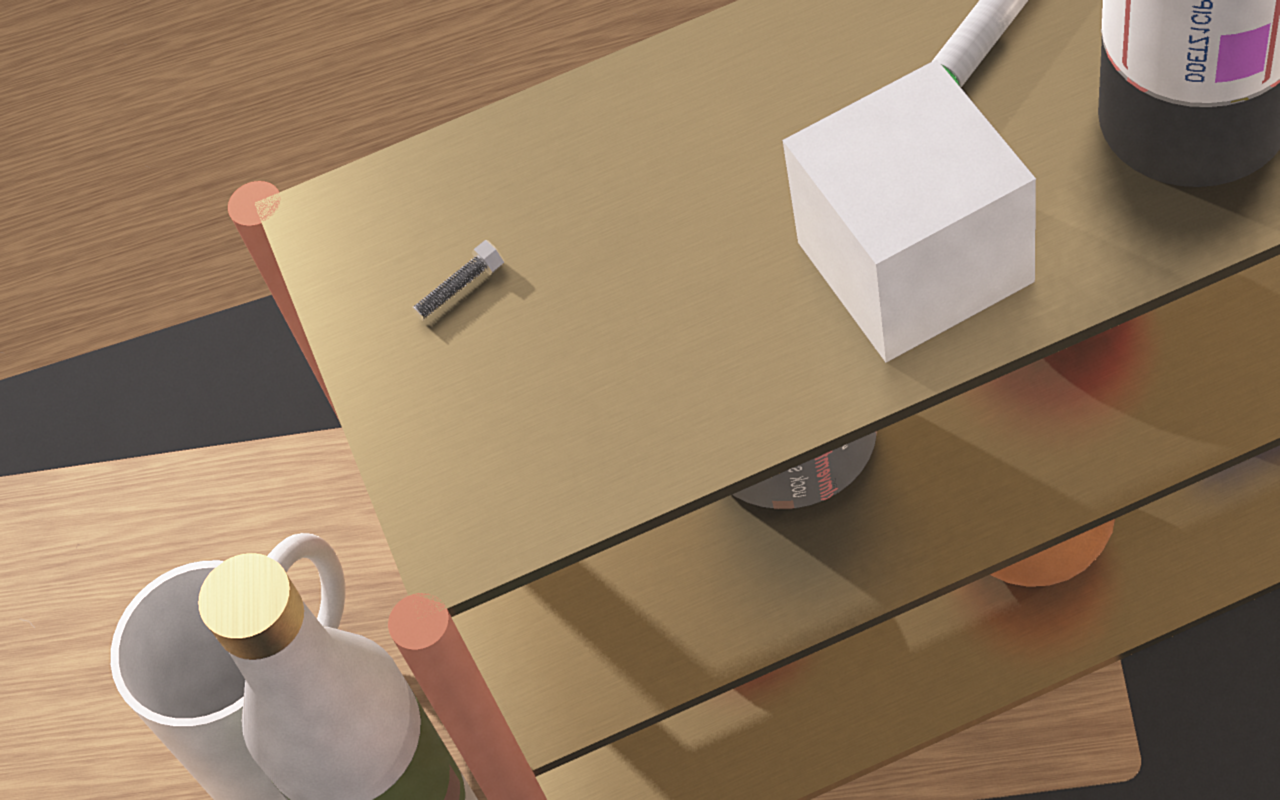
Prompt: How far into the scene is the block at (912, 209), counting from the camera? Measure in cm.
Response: 62.1

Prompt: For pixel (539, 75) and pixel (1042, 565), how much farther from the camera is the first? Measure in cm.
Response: 139.6

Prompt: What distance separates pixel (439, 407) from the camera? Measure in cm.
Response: 67.4

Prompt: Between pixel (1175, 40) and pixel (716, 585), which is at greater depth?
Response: pixel (716, 585)

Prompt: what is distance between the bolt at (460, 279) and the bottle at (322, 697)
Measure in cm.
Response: 15.4

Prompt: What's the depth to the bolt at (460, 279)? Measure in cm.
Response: 69.0

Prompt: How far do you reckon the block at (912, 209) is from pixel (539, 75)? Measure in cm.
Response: 167.0

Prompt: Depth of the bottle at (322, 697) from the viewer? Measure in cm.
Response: 73.3

